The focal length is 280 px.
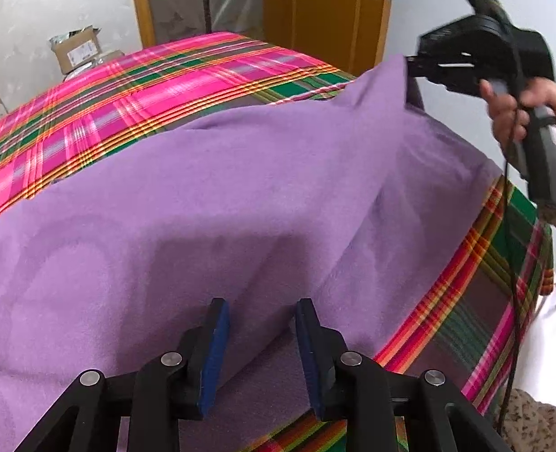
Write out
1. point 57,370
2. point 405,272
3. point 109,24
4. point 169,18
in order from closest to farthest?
1. point 57,370
2. point 405,272
3. point 109,24
4. point 169,18

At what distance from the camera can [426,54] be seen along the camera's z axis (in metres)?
0.20

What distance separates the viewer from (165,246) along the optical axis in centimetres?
14.4

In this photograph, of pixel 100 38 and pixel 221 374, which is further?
pixel 100 38

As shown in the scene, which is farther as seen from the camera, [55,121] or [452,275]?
[55,121]

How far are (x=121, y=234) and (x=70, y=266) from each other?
41mm

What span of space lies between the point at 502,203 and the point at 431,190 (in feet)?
0.30

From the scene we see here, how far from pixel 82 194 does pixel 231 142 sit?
117 millimetres

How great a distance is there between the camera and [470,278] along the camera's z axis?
0.15 meters

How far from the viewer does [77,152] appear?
0.761 feet

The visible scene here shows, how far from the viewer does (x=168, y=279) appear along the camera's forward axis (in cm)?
13.5

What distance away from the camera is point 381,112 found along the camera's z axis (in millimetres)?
224

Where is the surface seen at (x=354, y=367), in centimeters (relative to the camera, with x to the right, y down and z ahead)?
(2.3, 4.1, 7.2)

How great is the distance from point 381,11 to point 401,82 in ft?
2.81

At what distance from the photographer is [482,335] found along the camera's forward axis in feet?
0.41

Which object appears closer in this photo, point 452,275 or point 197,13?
point 452,275

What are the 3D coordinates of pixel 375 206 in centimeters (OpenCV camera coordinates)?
(6.5, -1.3, 17.7)

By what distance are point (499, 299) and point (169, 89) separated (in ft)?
1.35

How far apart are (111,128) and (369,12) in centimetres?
104.0

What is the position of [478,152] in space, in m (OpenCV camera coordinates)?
(0.220, -0.081, 0.237)

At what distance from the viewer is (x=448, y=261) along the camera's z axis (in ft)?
0.51

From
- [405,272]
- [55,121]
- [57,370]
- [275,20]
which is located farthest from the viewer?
[275,20]

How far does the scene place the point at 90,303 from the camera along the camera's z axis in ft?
0.40
